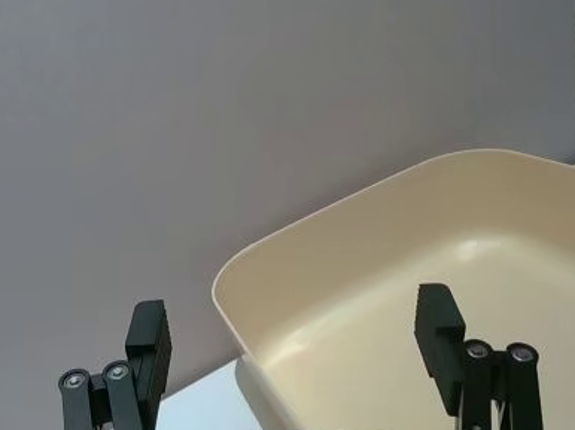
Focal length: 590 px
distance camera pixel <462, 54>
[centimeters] about 46.2 cm
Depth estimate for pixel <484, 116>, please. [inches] about 19.4 in
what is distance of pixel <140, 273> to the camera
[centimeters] about 38.6 cm
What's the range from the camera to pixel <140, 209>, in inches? about 14.7 in
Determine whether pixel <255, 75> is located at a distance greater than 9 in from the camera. yes
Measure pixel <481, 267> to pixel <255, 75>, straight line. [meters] about 0.224 m
